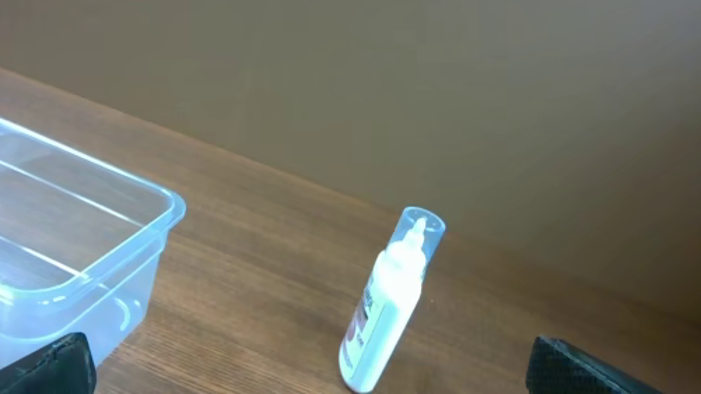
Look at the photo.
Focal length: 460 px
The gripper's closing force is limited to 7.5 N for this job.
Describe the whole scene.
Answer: A small white bottle with a clear cap stands on a brown wooden surface, with an open see-through plastic container at the left. A plain wall is behind them, and dark gripper tips show at the lower edges of the photo.
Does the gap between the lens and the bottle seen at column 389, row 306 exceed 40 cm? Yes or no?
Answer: No
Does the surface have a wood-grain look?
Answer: Yes, it has a brown wood-grain look.
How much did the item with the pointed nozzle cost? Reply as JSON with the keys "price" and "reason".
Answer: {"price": null, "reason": "The photo can't show what it cost."}
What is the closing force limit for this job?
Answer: 7.5 N
